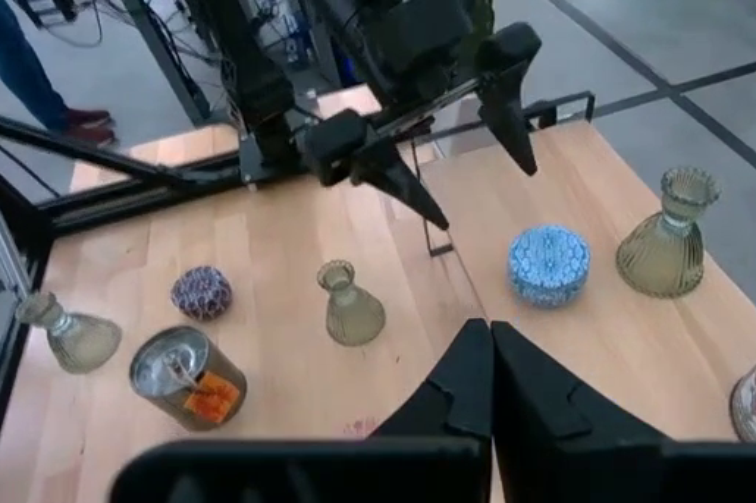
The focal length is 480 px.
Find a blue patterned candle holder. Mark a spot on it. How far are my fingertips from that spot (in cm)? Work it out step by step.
Where the fingertips would meet: at (492, 343), depth ≈ 10.9 cm
Blue patterned candle holder: at (548, 254), depth ≈ 36.4 cm
Ahead = object depth − fingertip depth = 36.4 − 10.9 = 25.5 cm
Right of the fingertips ≈ 6.7 cm
Down from the fingertips ≈ -2.5 cm
Straight-line distance = √(ahead² + right² + down²) = √(25.5² + 6.7² + (-2.5)²) = 26.5 cm
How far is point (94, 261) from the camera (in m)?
0.659
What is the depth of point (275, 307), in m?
0.585
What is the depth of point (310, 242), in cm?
64.6
